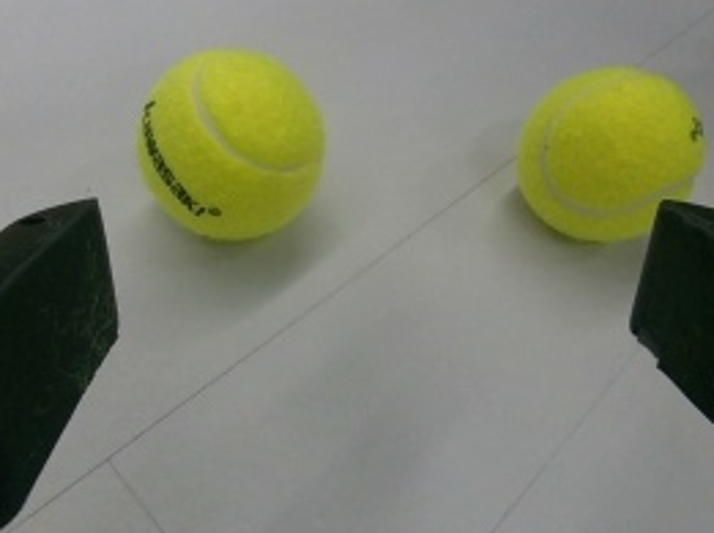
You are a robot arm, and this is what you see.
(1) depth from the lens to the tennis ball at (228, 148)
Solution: ~18 centimetres
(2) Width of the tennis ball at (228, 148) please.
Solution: ~6 centimetres
